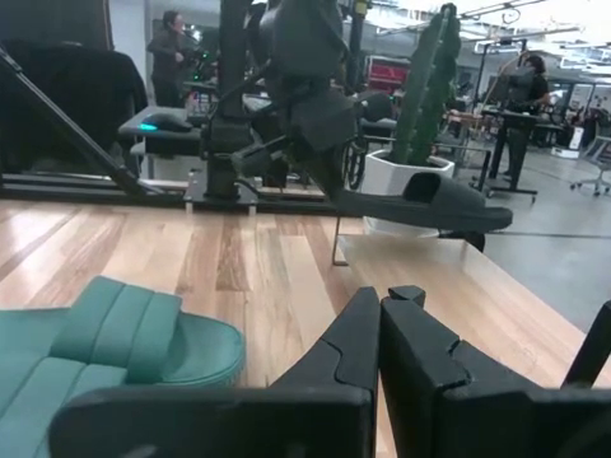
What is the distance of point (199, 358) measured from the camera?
1.107 ft

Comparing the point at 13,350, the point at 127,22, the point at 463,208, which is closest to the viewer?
the point at 13,350

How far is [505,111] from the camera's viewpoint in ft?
12.85

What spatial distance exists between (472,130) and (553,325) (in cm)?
416.3

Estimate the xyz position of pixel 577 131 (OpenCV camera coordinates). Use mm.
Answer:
(3121, -1120, 4496)

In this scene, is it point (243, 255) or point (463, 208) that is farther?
point (243, 255)

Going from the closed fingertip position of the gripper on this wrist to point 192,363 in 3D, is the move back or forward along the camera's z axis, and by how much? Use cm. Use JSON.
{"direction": "forward", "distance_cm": 22.3}

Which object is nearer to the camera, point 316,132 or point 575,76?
point 316,132

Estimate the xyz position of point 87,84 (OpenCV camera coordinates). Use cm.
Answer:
(-79.0, -52.6, 155.9)

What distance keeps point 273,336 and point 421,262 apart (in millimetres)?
215

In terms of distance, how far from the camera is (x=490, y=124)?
4.06 m

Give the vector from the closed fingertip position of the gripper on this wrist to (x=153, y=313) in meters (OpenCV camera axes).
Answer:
(-0.139, 0.049, 0.231)

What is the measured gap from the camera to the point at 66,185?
723mm

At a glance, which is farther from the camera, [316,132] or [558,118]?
[558,118]

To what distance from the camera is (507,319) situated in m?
0.40

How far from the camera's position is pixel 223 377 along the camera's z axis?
1.058 feet

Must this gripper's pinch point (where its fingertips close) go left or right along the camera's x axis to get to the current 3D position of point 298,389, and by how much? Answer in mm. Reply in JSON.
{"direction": "left", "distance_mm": 19}

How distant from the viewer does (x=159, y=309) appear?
1.132 ft

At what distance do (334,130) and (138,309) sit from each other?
235mm

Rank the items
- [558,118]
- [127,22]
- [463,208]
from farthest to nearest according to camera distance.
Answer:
[558,118]
[127,22]
[463,208]

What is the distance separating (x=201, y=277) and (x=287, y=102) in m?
0.24

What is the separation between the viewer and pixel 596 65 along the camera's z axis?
4.22 meters

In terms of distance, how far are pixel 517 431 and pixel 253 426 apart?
2.5 centimetres

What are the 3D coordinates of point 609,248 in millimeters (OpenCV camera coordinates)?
(2366, 153, 3027)

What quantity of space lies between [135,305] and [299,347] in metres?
0.15

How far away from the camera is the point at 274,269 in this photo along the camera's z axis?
559 mm

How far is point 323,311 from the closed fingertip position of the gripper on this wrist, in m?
0.37
